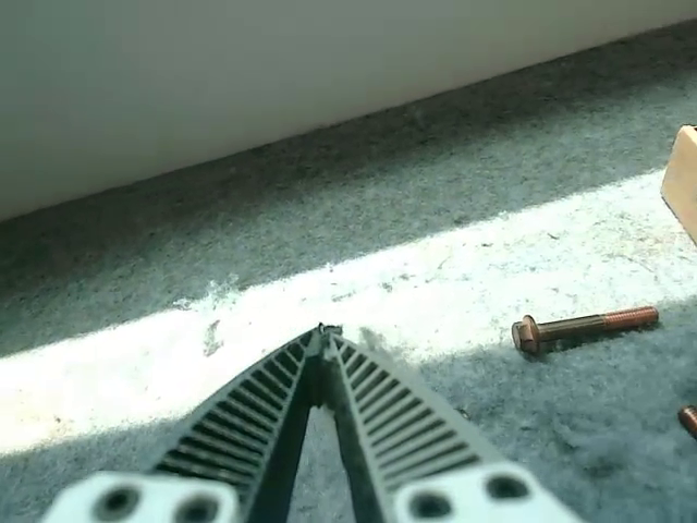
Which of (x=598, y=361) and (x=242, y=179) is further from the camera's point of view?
(x=242, y=179)

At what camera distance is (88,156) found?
0.452 m

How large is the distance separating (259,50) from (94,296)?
239mm

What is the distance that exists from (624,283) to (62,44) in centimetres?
43.5

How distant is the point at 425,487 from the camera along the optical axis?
75mm

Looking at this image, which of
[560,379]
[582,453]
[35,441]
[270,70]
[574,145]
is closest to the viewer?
[582,453]

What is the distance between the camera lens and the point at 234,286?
0.347 metres

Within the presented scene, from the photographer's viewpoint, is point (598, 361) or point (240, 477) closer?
point (240, 477)

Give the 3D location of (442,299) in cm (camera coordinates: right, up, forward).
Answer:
(5.8, -2.4, 30.3)

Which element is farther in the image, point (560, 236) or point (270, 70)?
point (270, 70)

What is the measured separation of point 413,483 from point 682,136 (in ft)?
0.973

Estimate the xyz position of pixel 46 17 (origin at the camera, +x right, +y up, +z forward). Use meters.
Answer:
(-0.228, 0.183, 0.369)

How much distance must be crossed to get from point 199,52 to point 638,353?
383 mm

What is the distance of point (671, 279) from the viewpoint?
0.918ft

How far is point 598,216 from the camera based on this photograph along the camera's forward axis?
32.3cm

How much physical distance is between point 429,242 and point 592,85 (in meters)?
0.226

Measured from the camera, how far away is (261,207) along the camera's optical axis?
406 millimetres

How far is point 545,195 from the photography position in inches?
13.64

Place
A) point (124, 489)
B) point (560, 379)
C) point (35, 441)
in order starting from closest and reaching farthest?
point (124, 489)
point (560, 379)
point (35, 441)

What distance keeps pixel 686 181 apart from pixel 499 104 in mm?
185

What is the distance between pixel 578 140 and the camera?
38.0 cm

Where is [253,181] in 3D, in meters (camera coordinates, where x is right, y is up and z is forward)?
(-0.085, 0.070, 0.435)

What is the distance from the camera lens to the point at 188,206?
428mm
